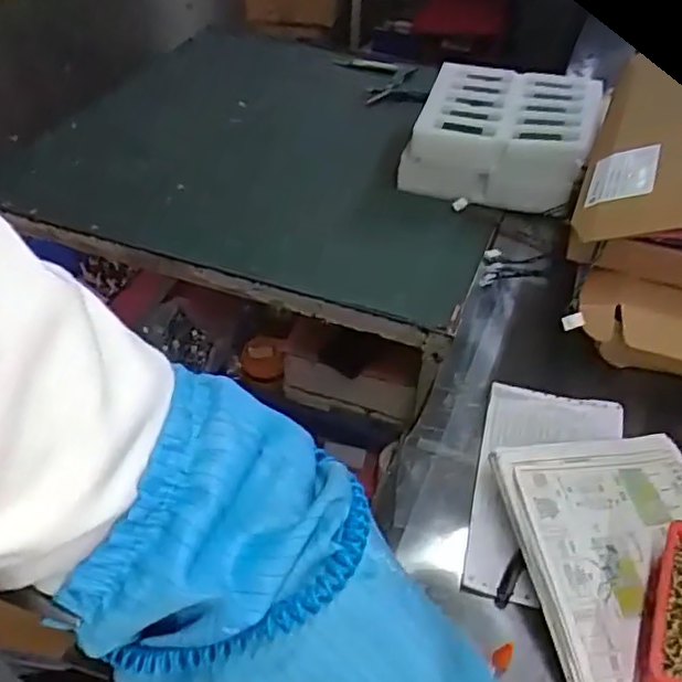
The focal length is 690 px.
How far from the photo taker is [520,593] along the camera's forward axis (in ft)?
1.979

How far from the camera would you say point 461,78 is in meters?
1.186

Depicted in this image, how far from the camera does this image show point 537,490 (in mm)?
631

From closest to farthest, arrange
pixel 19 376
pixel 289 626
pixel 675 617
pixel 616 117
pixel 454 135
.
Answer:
pixel 19 376 < pixel 289 626 < pixel 675 617 < pixel 616 117 < pixel 454 135

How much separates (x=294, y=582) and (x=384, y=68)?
1457 millimetres

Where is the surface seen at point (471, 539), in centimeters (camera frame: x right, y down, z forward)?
(12.2, 18.4, 63.8)

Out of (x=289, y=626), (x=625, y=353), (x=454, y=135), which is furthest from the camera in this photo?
(x=454, y=135)

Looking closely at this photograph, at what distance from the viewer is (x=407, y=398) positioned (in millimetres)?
1118

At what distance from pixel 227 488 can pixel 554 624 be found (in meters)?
0.445

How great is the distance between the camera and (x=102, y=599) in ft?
0.691

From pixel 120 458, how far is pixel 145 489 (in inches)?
0.49

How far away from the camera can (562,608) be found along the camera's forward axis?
0.567 metres

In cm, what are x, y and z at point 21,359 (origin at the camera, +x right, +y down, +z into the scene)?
(-8.2, 0.5, 17.7)

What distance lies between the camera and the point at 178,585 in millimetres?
197

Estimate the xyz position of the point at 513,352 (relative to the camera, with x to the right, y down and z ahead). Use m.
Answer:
(0.195, 0.013, 0.776)

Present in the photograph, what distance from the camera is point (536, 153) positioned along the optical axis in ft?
3.326

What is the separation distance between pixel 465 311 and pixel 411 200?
31.1 centimetres

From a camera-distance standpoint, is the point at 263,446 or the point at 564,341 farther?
the point at 564,341

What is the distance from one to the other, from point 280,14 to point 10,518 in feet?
8.731

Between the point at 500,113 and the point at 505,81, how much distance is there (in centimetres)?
16.9

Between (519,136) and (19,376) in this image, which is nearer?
(19,376)

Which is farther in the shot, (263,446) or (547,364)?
(547,364)

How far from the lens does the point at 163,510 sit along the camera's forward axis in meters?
0.211
